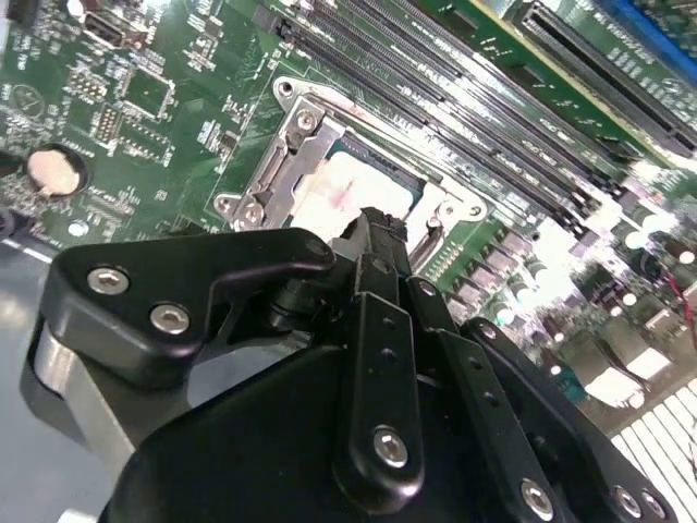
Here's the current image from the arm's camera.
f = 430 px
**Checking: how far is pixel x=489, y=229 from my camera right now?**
19.3 centimetres

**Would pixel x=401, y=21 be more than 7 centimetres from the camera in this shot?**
yes

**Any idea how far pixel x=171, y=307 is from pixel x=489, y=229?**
15.5 centimetres

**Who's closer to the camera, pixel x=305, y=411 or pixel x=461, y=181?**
pixel x=305, y=411

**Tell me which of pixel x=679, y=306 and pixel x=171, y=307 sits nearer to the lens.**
pixel x=171, y=307

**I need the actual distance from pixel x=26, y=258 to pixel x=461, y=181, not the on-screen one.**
19.3 centimetres

